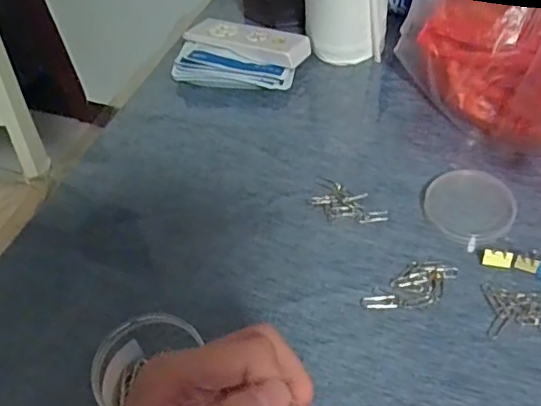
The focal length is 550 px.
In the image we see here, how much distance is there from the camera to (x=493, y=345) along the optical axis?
37.0cm

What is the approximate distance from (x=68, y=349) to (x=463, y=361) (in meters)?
0.28

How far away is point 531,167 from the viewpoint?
0.47 meters

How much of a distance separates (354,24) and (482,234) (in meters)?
0.27

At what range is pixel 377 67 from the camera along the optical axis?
579 millimetres

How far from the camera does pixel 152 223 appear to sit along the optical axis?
1.536 feet

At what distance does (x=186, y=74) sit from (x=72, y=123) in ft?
1.66

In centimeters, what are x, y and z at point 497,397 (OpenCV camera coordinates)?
(14.3, 12.3, 34.7)

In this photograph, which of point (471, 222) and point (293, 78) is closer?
point (471, 222)

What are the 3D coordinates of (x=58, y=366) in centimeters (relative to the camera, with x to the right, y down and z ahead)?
(-15.2, 11.7, 39.4)

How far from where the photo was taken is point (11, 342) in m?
0.40

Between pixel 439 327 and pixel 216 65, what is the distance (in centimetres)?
34.1

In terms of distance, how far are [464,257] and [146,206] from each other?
10.47 inches

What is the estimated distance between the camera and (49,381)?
15.34 inches

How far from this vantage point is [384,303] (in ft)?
1.29

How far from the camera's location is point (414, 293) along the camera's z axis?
1.307 ft

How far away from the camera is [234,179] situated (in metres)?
0.49

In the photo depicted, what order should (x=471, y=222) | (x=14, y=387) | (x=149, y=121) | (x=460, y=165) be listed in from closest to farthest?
(x=14, y=387)
(x=471, y=222)
(x=460, y=165)
(x=149, y=121)

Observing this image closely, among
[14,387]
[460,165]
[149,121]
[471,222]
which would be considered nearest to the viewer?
[14,387]

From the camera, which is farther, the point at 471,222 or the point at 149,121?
the point at 149,121

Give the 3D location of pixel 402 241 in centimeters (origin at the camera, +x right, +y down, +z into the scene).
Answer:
(10.3, 3.0, 42.9)

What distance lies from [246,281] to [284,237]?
5.0 centimetres

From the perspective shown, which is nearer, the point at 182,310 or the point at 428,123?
the point at 182,310
